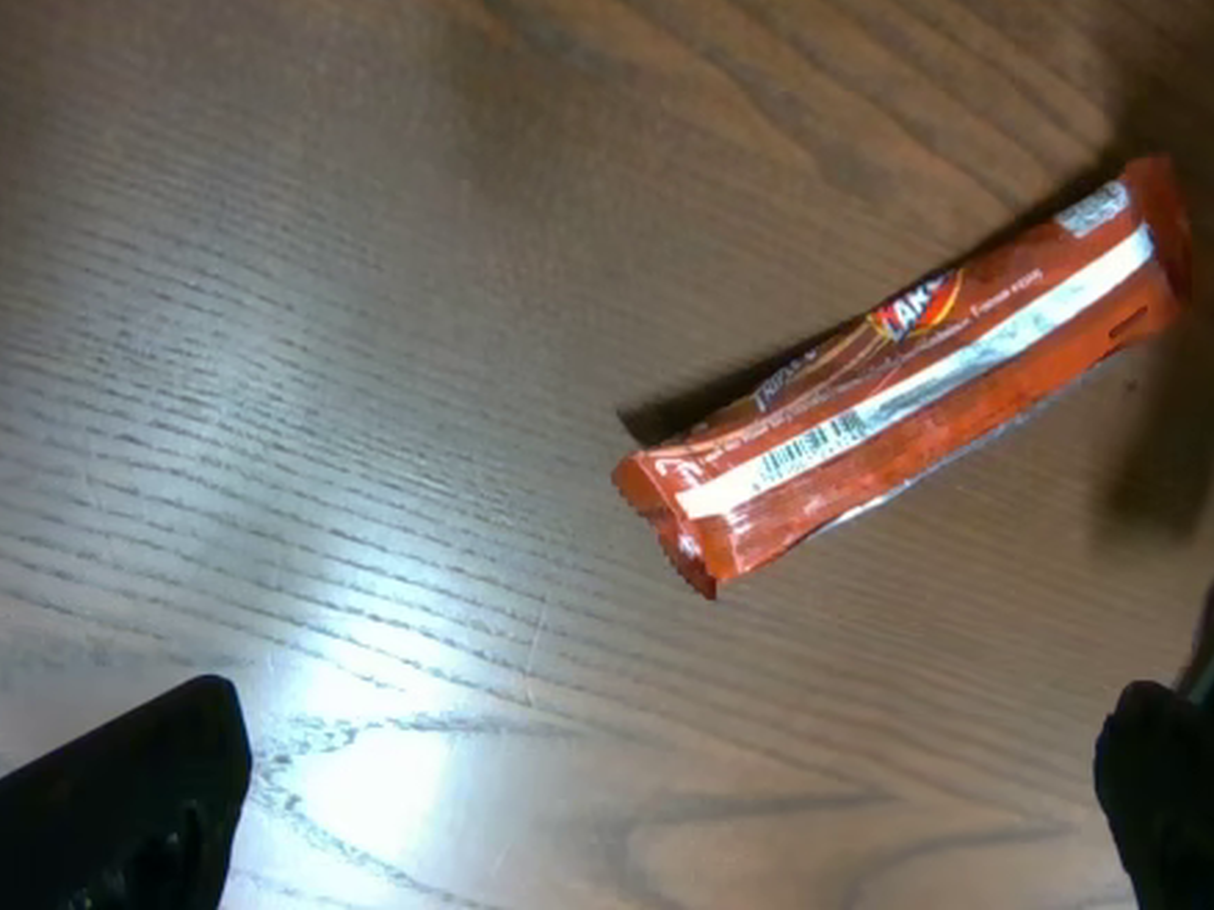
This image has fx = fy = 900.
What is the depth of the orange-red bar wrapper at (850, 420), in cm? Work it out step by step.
Physical span ≈ 17.2 cm
Edge pixels: (659, 535), (1184, 222)
Span in pixels = √((1184 − 659)² + (535 − 222)²) = 611 px
Depth = focal length × physical span / span in pixels = 900 × 17.2 / 611 = 25.3 cm
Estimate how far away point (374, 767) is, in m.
0.270
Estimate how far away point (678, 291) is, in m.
0.244
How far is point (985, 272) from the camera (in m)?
0.251
